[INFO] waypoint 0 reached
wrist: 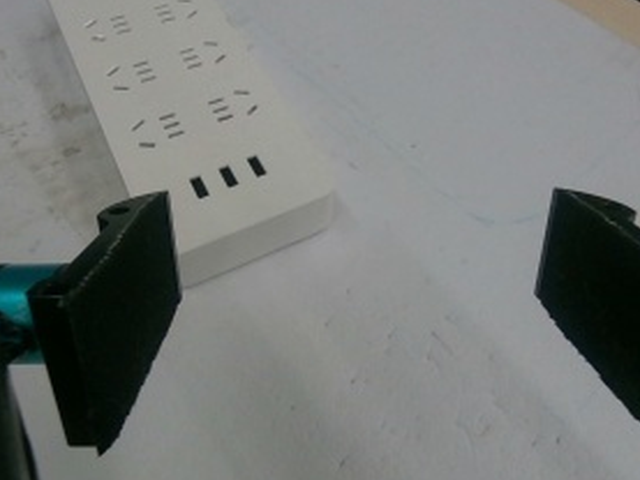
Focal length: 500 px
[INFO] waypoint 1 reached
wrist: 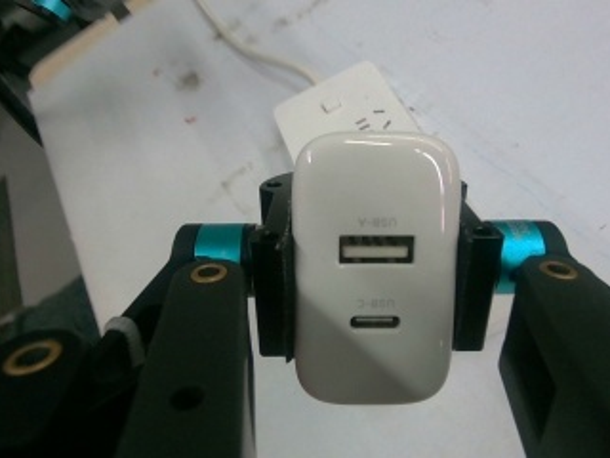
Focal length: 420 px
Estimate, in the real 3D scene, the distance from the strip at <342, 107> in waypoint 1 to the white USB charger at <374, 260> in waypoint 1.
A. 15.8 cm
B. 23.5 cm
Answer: B.
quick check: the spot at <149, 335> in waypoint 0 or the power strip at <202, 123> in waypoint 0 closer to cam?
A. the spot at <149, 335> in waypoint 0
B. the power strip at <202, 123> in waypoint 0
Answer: A.
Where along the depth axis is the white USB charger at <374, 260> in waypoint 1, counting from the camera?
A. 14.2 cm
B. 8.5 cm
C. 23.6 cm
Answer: B.
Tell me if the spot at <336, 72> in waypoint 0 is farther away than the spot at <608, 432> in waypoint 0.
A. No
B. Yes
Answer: B.
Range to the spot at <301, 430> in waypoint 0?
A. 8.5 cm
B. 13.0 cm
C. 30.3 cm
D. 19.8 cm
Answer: D.
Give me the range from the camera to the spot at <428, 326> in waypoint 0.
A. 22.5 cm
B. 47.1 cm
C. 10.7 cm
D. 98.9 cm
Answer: A.
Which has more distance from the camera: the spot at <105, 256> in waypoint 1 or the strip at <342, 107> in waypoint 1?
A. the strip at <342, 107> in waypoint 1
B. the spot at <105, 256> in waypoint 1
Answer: B.
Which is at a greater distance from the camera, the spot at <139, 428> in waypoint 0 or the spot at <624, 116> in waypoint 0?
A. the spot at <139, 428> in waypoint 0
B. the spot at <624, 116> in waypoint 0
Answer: B.
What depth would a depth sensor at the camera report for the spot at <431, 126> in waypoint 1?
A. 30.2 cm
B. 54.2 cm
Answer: A.
